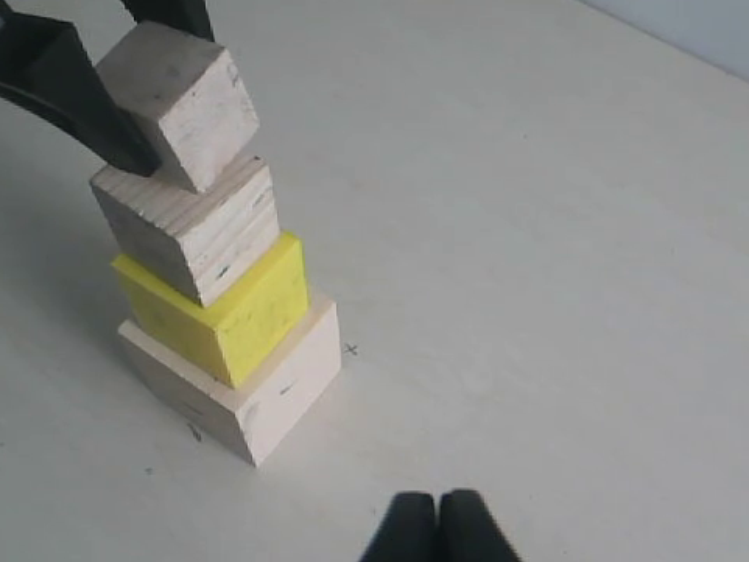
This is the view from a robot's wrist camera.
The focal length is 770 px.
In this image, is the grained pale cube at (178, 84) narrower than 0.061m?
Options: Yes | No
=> Yes
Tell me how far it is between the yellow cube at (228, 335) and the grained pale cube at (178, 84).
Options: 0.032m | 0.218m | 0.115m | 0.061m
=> 0.115m
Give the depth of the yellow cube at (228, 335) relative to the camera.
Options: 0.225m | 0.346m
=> 0.346m
